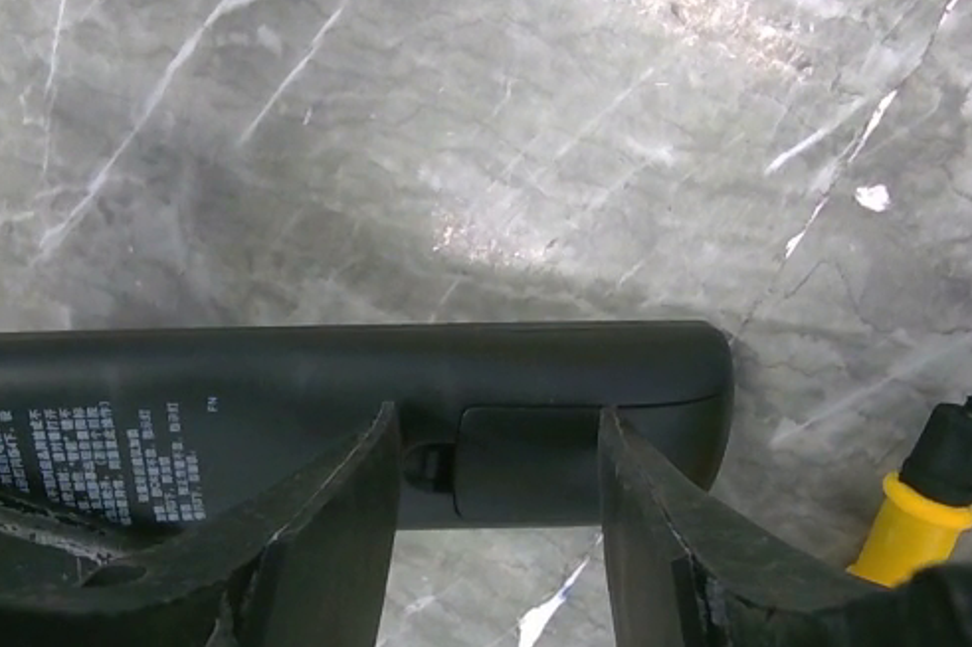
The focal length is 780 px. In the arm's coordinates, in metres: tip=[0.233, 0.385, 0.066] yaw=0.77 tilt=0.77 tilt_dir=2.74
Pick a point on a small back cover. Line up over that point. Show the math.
Small back cover: at (521, 458)
Going straight down, the gripper lands at: (509, 422)
Gap right in the image ≈ 0.002 m
Gap up in the image ≈ -0.007 m
Image right, in the arm's axes = (cos(yaw), sin(yaw)) = (cos(0.77), sin(0.77)) = (0.718, 0.696)
Image up, in the arm's axes = (-sin(yaw), cos(yaw)) = (-0.696, 0.718)
Move = gap right · image right + gap up · image up = 0.002 · (0.718, 0.696) + (-0.007) · (-0.696, 0.718) = (0.006, -0.004) m
Goal = tip + move = (0.233, 0.385) + (0.006, -0.004) = (0.239, 0.381) m
Distance to move = √(0.006² + (-0.004)²) = 0.007 m
Lined up before the move (within 0.02 m)? 0.007 < 0.02, so yes
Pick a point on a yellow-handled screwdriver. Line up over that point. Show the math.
Yellow-handled screwdriver: at (947, 479)
Going straight down, the gripper lands at: (509, 422)
Gap right in the image ≈ 0.082 m
Gap up in the image ≈ -0.013 m
Image right, in the arm's axes = (cos(yaw), sin(yaw)) = (cos(0.77), sin(0.77)) = (0.718, 0.696)
Image up, in the arm's axes = (-sin(yaw), cos(yaw)) = (-0.696, 0.718)
Move = gap right · image right + gap up · image up = 0.082 · (0.718, 0.696) + (-0.013) · (-0.696, 0.718) = (0.068, 0.048) m
Goal = tip + move = (0.233, 0.385) + (0.068, 0.048) = (0.301, 0.433) m
Distance to move = √(0.068² + 0.048²) = 0.083 m
Lined up before the move (within 0.02 m)? 0.083 ≥ 0.02, so no
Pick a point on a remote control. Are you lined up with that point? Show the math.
Remote control: at (272, 390)
Going straight down, the gripper lands at: (509, 422)
Gap right in the image ≈ -0.040 m
Gap up in the image ≈ 0.008 m
Image right, in the arm's axes = (cos(yaw), sin(yaw)) = (cos(0.77), sin(0.77)) = (0.718, 0.696)
Image up, in the arm's axes = (-sin(yaw), cos(yaw)) = (-0.696, 0.718)
Move = gap right · image right + gap up · image up = -0.040 · (0.718, 0.696) + 0.008 · (-0.696, 0.718) = (-0.034, -0.022) m
Goal = tip + move = (0.233, 0.385) + (-0.034, -0.022) = (0.199, 0.363) m
Distance to move = √((-0.034)² + (-0.022)²) = 0.040 m
Lined up (within 0.02 m)? 0.040 ≥ 0.02, so no
